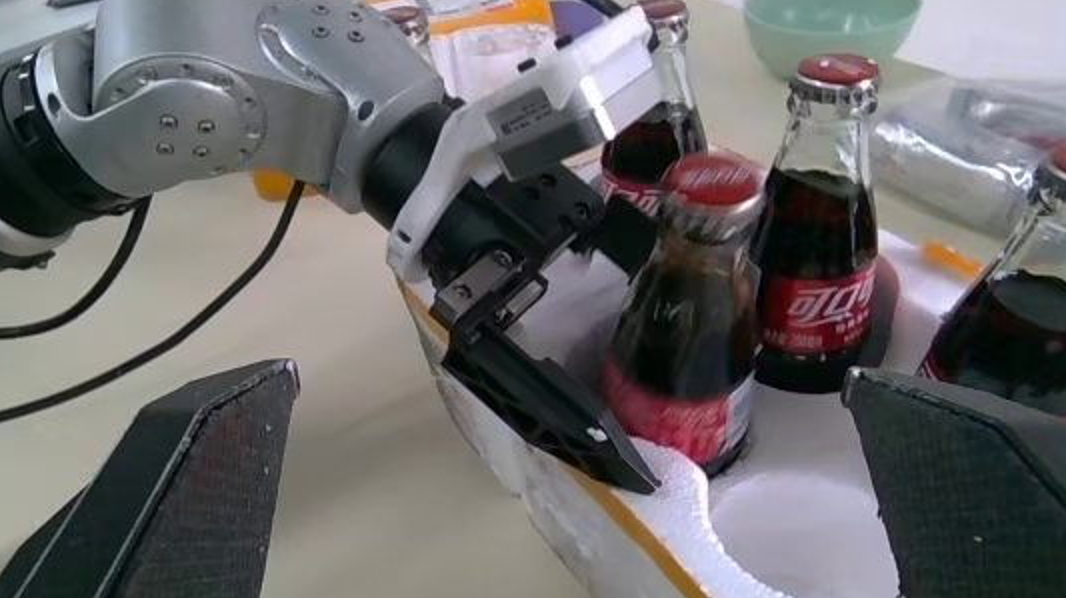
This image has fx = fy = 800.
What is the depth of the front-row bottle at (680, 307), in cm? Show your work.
Actual span ≈ 4.4 cm
Edge pixels: (626, 301), (755, 316)
Span in pixels = √((755 - 626)² + (316 - 301)²) = 130 px
Depth = focal length × actual span / span in pixels = 800 × 4.4 / 130 = 27.1 cm
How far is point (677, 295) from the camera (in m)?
0.25
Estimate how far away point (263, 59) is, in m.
0.25
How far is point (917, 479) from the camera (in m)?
0.09
